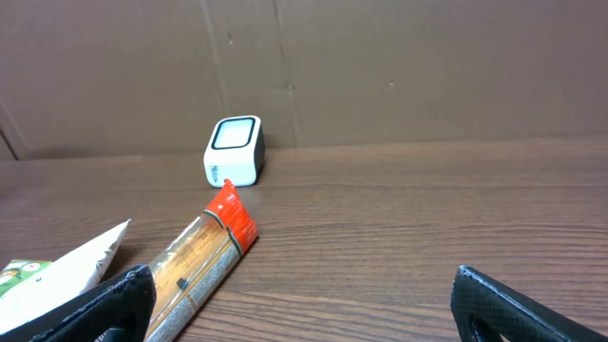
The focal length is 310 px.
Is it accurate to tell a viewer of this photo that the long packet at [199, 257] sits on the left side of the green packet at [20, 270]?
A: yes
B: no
B
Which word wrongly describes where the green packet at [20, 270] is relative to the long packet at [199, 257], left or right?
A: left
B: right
B
